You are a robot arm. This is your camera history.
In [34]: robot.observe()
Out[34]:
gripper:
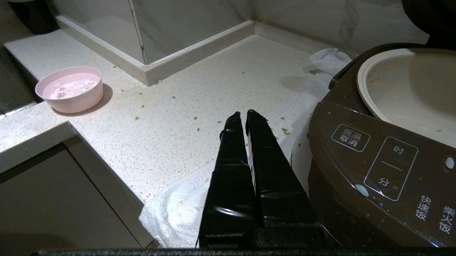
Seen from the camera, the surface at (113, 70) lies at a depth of 56.9 cm.
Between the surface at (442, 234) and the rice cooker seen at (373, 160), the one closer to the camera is the surface at (442, 234).
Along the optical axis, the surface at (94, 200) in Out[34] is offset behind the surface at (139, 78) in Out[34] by 8.1 cm.
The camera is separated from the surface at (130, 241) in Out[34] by 84.1 cm.
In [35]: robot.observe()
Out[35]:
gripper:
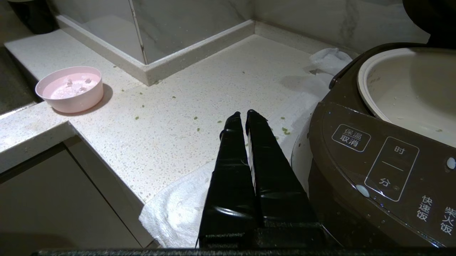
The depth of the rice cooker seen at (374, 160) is 14.4 cm.
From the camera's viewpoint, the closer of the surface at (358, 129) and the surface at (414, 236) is the surface at (414, 236).
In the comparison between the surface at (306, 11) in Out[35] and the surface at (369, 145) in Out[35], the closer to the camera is the surface at (369, 145) in Out[35].
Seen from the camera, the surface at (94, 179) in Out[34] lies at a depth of 57.6 cm.
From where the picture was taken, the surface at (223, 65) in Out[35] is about 59.8 cm away.
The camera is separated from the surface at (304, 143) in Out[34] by 17.6 cm.
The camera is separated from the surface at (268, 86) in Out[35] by 53.3 cm.
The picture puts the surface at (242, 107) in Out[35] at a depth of 47.7 cm.
